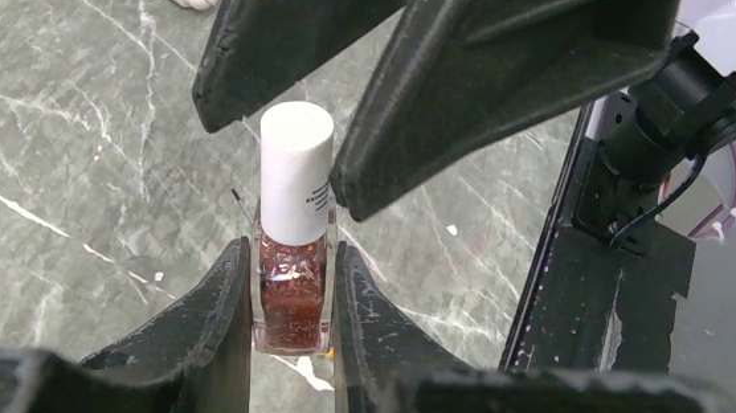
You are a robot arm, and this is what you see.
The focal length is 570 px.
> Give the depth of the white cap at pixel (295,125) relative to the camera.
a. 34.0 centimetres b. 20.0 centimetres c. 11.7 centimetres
c
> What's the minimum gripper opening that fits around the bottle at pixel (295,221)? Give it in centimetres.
1.9 centimetres.
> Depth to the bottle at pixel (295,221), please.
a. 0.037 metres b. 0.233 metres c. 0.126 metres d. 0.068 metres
c
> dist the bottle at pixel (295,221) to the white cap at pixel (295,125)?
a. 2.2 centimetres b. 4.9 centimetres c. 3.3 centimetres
a
